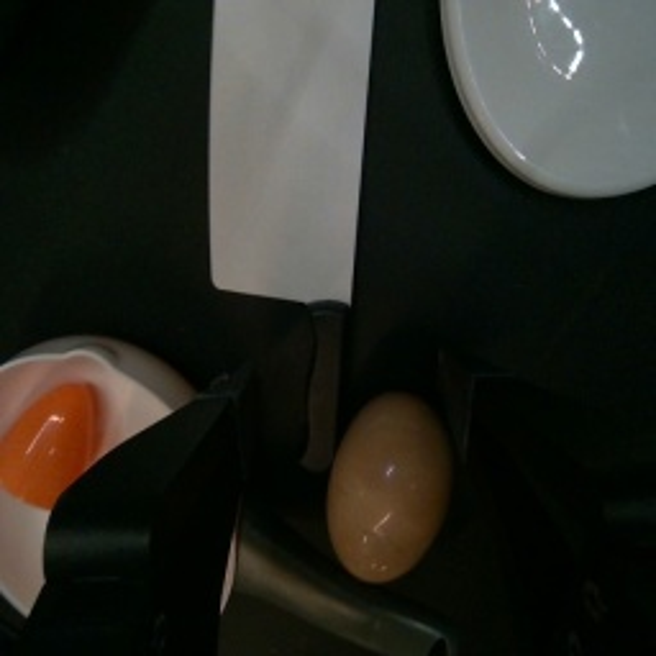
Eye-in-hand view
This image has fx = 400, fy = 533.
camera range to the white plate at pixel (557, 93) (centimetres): 11.3
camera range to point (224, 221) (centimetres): 14.1
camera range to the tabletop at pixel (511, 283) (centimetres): 13.6
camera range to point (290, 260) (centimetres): 14.1
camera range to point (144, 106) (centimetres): 13.5
